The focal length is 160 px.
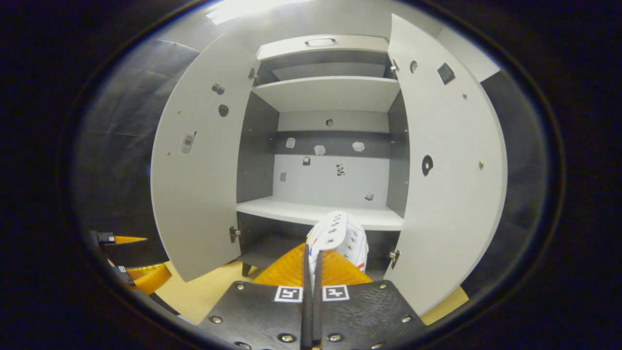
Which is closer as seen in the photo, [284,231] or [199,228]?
[199,228]

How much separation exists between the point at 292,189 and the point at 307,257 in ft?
1.83

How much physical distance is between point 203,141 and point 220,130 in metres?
0.07

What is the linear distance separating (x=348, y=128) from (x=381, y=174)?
0.829 feet

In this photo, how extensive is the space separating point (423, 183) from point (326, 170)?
41.9 cm

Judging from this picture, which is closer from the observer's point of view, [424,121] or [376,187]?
[424,121]

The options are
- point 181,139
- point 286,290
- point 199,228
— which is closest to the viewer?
point 286,290

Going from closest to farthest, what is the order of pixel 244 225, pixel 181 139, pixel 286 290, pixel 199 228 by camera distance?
1. pixel 286 290
2. pixel 181 139
3. pixel 199 228
4. pixel 244 225

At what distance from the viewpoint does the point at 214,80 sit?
0.25 m

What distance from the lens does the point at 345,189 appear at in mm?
613

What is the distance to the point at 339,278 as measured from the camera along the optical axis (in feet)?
0.27

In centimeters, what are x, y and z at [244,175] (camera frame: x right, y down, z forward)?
(-21.6, -1.3, 46.9)

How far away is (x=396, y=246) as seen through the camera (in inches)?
12.68

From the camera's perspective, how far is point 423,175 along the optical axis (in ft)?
0.80

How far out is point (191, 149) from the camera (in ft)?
0.82

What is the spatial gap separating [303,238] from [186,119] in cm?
62.8

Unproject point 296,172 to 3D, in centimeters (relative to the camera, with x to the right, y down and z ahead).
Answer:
(-6.3, -2.9, 65.6)

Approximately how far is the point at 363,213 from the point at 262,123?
1.672 feet

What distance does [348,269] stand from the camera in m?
0.09

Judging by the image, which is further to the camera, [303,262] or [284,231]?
[284,231]

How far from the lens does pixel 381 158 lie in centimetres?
57.4

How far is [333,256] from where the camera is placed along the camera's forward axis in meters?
0.11

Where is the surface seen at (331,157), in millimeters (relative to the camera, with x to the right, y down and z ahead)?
(82, -97, 620)
